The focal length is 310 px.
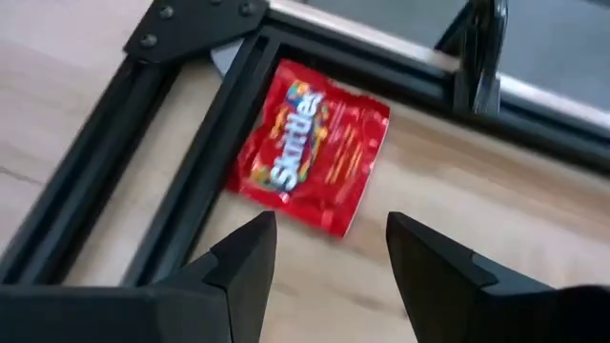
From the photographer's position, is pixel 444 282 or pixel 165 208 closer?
pixel 444 282

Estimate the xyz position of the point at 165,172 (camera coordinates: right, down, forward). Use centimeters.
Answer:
(-7.9, -0.1, 17.1)

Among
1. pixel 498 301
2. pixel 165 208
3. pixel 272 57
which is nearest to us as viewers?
pixel 498 301

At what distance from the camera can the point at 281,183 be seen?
0.166 m

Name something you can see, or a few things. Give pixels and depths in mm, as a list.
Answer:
- glossy red candy packet [309, 148]: 170 mm

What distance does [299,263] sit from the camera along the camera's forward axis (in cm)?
16.3

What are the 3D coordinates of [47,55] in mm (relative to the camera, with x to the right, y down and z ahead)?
(-158, -72, 186)

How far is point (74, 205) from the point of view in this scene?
0.484 ft

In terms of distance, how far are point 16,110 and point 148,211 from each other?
0.331ft

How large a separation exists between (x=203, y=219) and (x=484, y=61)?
0.548ft

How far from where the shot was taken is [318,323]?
156 millimetres

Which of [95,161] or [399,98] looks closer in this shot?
[95,161]

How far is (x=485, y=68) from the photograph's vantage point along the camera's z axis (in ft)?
0.525

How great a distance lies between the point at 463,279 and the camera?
6.3cm

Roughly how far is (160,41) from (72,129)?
0.072 meters

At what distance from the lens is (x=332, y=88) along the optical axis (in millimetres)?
179

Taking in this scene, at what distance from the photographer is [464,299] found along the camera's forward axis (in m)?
0.063

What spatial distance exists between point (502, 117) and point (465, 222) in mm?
61
